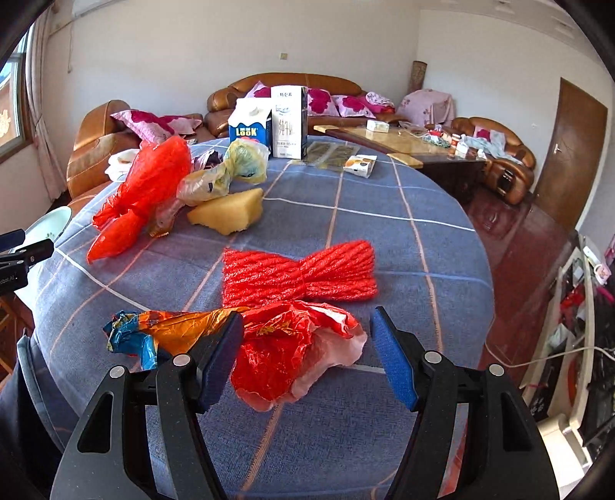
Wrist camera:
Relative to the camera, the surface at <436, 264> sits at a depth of 7.5 in.
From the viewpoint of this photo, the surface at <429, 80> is 114.4 in away.
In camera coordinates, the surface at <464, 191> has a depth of 58.8 in.
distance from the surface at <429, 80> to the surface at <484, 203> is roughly 107.8 in
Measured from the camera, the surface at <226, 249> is 8.1 in away.
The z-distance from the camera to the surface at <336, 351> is 4.3 in.
